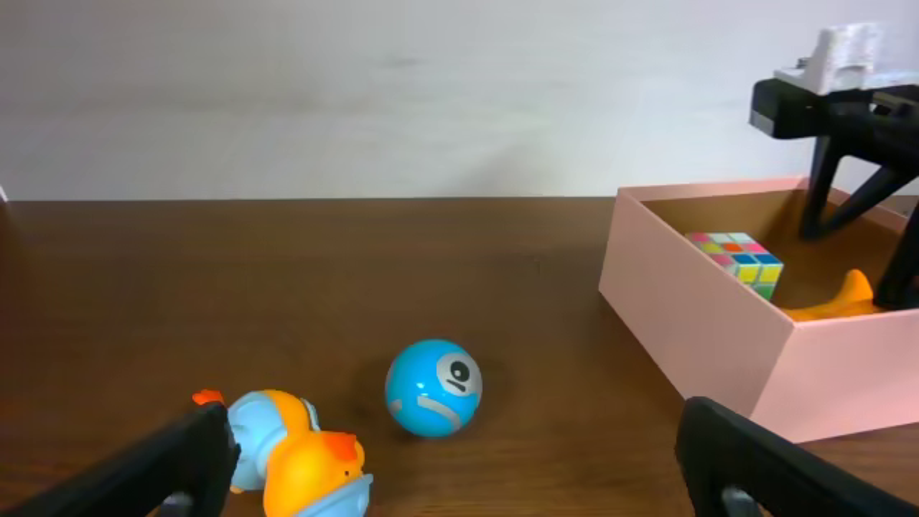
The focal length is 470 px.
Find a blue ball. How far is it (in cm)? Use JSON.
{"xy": [435, 375], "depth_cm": 26.2}
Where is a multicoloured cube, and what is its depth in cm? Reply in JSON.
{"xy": [735, 252], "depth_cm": 38.1}
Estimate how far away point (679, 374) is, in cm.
32.2
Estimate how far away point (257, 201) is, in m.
0.603
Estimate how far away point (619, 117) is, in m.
0.580
